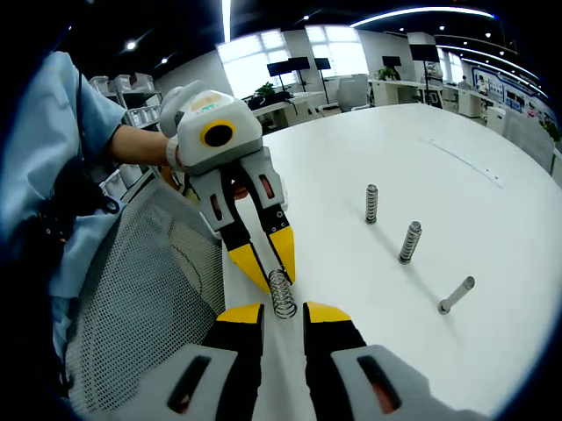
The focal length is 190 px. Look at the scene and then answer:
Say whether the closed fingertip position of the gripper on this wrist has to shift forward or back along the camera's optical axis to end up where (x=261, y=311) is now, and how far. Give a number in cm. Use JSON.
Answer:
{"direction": "back", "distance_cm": 3.0}

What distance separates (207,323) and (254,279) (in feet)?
0.50

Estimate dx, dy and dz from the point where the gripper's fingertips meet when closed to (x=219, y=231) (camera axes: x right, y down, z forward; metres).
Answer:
(-0.061, -0.049, 0.031)

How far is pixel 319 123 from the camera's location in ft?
2.30

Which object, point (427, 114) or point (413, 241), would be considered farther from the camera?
point (427, 114)

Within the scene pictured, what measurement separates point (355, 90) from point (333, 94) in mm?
2351

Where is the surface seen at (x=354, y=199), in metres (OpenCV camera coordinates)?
(0.117, -0.030, 0.295)

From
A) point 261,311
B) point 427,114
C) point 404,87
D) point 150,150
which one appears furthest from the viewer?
point 404,87

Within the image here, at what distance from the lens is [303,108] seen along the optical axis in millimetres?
2373

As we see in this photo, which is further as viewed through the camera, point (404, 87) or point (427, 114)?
point (404, 87)

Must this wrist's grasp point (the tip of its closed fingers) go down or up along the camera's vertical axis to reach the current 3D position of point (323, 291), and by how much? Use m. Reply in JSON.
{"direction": "down", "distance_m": 0.023}

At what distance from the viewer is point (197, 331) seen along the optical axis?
0.652 feet

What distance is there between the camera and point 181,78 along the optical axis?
3.01 m

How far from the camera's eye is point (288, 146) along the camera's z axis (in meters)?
0.56

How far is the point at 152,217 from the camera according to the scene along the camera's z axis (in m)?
0.24

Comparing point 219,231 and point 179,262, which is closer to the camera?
point 219,231

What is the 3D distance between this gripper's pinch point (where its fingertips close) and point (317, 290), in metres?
0.08

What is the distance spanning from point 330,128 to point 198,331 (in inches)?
27.34

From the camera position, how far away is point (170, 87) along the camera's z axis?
10.031ft

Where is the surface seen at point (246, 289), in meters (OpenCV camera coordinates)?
(-0.050, 0.094, 0.223)

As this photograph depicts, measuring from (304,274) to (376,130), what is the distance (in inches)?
21.16

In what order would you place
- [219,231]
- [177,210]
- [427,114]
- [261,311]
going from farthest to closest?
[427,114], [177,210], [219,231], [261,311]

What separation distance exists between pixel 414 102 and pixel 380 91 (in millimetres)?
862

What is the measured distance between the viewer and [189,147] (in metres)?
0.13

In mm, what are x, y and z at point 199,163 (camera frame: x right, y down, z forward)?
(-76, -48, 148)

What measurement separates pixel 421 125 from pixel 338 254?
0.63m

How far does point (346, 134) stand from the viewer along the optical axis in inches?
20.74
